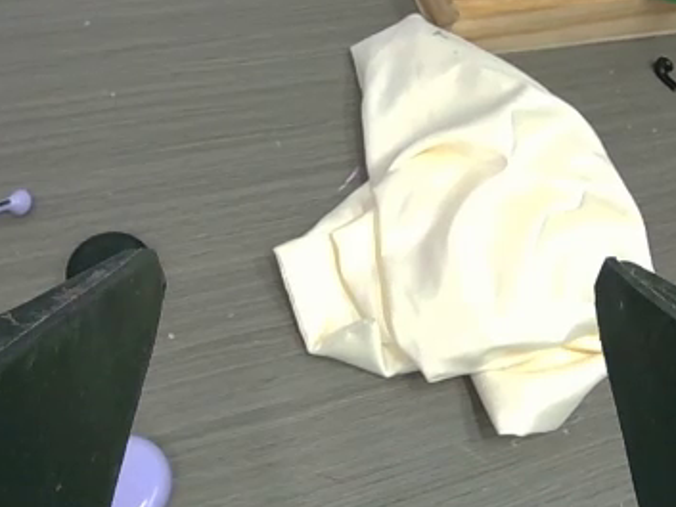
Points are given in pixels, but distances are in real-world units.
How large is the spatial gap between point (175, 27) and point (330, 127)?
5.65 inches

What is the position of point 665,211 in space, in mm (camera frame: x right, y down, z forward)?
(241, -31, 537)

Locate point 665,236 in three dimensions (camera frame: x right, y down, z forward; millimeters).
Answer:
(235, -12, 526)

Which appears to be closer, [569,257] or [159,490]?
[159,490]

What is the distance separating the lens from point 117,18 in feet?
1.824

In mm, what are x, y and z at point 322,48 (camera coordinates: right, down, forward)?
(-12, -158, 568)

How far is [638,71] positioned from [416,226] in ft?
0.951

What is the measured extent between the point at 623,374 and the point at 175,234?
0.379 meters

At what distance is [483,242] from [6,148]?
30.9cm

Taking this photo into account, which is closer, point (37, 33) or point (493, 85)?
point (493, 85)

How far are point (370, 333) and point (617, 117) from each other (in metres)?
0.289

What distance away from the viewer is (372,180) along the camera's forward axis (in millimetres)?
496

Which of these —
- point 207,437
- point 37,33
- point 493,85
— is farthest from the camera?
point 37,33

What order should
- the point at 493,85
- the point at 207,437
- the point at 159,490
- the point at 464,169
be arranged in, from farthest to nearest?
the point at 493,85, the point at 464,169, the point at 207,437, the point at 159,490

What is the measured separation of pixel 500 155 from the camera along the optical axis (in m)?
0.444

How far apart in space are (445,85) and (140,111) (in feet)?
0.688

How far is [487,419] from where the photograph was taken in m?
0.448

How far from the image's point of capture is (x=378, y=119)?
0.510 metres

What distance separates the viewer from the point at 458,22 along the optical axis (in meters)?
0.544

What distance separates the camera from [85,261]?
444 millimetres

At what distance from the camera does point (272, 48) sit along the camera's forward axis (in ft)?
1.842

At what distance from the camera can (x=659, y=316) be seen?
0.114 m

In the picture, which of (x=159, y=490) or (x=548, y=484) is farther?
(x=548, y=484)
